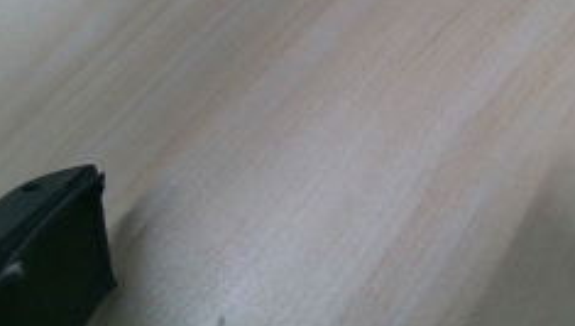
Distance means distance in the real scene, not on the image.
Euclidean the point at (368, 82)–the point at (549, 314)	5.8cm.
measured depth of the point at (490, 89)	11.3cm.
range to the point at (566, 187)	10.3cm.
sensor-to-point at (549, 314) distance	9.3cm.
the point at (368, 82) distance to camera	11.5cm.
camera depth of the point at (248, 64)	11.8cm.
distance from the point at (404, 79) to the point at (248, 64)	3.5cm.
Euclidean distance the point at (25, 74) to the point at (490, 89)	10.2cm.
